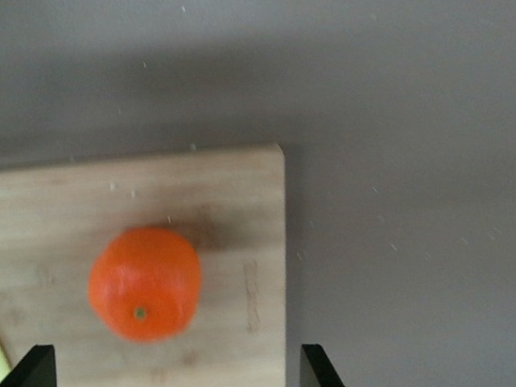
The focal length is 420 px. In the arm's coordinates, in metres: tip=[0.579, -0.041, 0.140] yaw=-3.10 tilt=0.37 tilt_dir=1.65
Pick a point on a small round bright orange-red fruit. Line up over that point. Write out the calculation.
Small round bright orange-red fruit: pixel (145, 282)
Where the gripper would land: (186, 202)
Gap right in the picture ≈ -0.024 m
Gap up in the picture ≈ -0.024 m
Picture right, in the arm's axes = (cos(yaw), sin(yaw)) = (cos(-3.10), sin(-3.10)) = (-0.999, -0.042)
Picture up, in the arm's axes = (-sin(yaw), cos(yaw)) = (0.042, -0.999)
Move = gap right × picture right + gap up × picture up = -0.024 × (-0.999, -0.042) + (-0.024) × (0.042, -0.999) = (0.023, 0.025) m
Target = tip + move = (0.579, -0.041) + (0.023, 0.025) = (0.602, -0.016) m
Distance to move = √(0.023² + 0.025²) = 0.034 m
Already lined up (within 0.02 m)? 0.034 ≥ 0.02, so no
